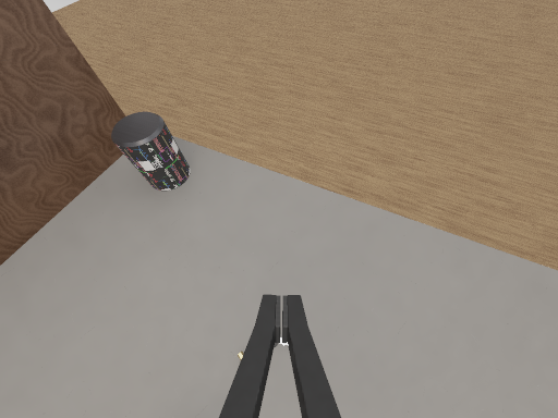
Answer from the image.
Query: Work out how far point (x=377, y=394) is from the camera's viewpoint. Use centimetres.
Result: About 24.6 centimetres
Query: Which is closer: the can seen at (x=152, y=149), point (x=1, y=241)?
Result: The can seen at (x=152, y=149)
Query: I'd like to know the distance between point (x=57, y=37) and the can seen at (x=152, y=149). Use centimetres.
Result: About 27.5 centimetres
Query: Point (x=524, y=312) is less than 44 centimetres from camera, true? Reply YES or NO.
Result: YES
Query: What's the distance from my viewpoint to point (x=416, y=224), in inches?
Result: About 13.6 inches
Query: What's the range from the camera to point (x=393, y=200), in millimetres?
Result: About 1327 millimetres
